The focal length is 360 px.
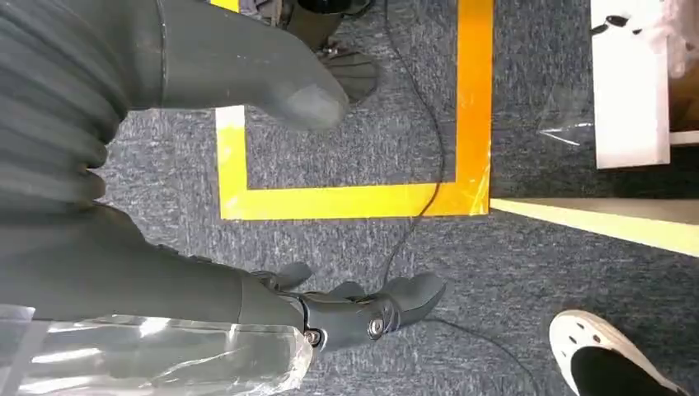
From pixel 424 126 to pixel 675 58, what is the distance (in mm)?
372

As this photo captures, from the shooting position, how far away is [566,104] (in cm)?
64.4

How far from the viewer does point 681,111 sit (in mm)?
572

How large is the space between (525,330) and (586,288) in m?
0.136

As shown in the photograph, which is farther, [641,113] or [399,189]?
[399,189]

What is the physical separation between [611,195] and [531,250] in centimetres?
17.1

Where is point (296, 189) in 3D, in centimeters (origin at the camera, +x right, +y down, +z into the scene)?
(-11.1, -2.3, 73.5)

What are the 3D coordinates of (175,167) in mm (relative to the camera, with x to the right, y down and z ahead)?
(-381, -73, 778)

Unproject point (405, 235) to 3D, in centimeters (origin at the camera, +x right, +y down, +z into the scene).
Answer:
(11.0, 6.9, 70.4)

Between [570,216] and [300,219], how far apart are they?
0.510 m

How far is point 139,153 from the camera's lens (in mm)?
791

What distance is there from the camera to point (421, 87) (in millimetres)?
683

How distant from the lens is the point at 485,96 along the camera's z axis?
666 millimetres

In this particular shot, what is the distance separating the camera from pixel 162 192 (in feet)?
2.578

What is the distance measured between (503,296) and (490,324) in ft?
0.200

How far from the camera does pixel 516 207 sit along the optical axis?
0.504 metres

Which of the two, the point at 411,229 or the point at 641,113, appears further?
the point at 411,229

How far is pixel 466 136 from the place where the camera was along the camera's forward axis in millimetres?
675

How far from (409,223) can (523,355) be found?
1.094ft

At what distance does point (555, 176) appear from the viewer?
65.4 cm
